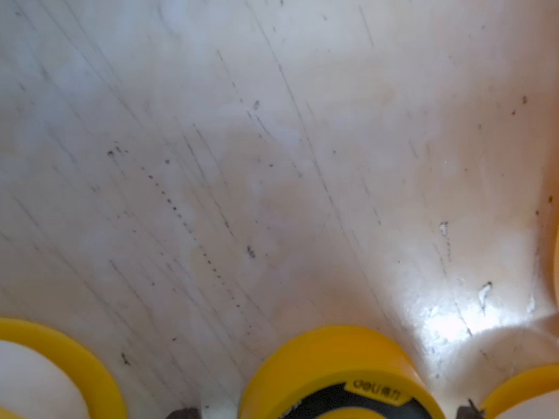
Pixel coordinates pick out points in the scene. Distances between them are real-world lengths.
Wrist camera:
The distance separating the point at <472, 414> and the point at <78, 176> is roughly 10.6cm.
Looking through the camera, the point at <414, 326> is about 9.4cm away.
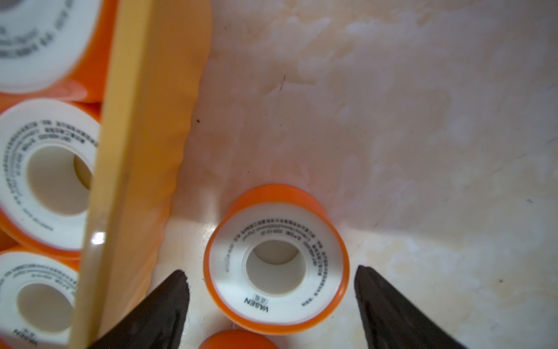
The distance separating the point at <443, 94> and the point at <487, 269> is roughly 10.7cm.
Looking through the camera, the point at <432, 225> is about 11.7cm away.
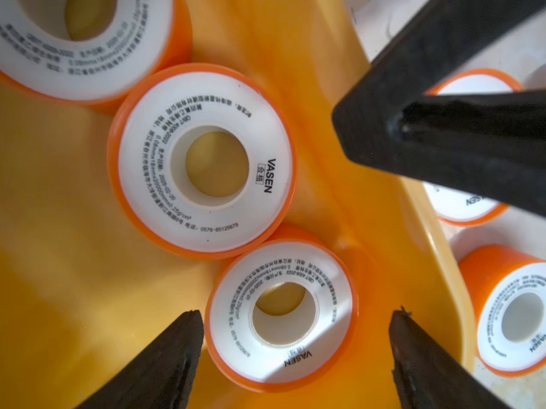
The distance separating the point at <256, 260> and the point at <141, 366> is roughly 4.8cm.
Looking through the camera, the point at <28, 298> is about 10.8cm away.
